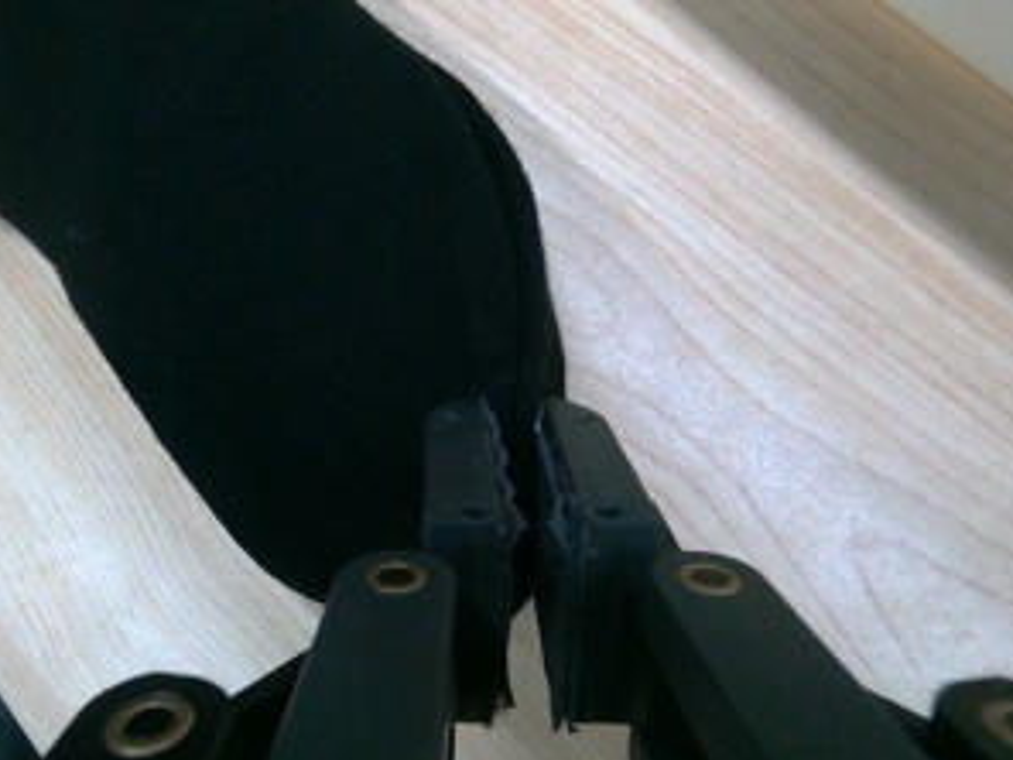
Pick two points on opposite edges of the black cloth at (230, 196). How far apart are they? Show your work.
Actual size ≈ 8.1 cm
Edge pixels: (88, 321), (405, 44)
Size in the image = √((405 - 88)² + (321 - 44)²) = 421 px
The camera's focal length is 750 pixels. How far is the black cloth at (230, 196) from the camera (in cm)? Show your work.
Depth = focal length × actual size / size in the image = 750 × 8.1 / 421 = 14.4 cm
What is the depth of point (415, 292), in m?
0.118
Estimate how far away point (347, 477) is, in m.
0.118
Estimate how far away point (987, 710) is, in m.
0.054
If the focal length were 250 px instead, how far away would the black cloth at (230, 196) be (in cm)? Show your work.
Depth = focal length × actual size / size in the image = 250 × 8.1 / 421 = 4.8 cm
